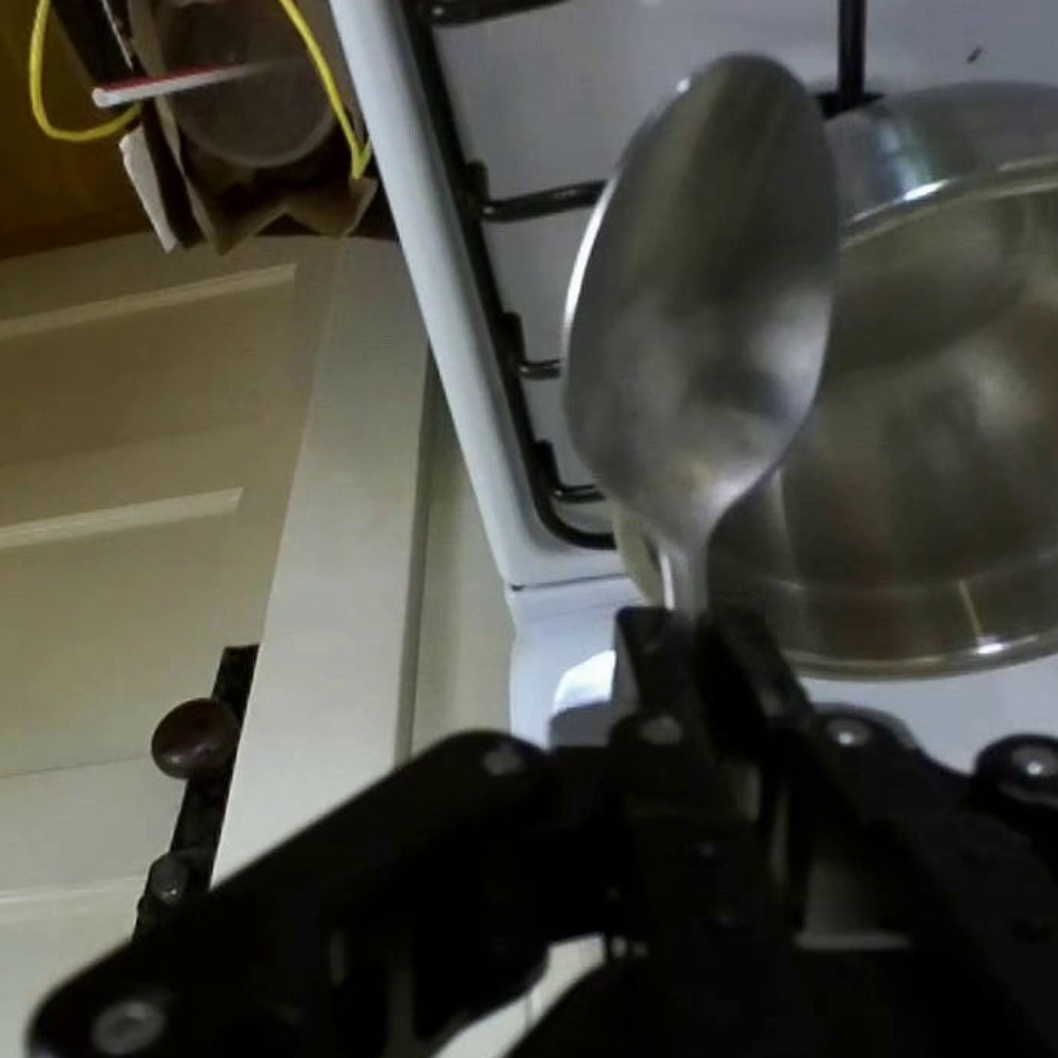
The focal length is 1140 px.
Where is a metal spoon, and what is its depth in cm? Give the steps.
Pixel: (697, 307)
Endpoints: (569, 294), (822, 361)
Apparent size = sqrt((822 - 569)**2 + (361 - 294)**2) = 262 px
Real size ~ 3.9 cm
Distance from the camera = focal length * real size / apparent size = 1140 * 3.9 / 262 = 17.0 cm
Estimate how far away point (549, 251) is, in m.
0.37
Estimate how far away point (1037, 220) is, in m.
0.30
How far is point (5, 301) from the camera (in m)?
1.33
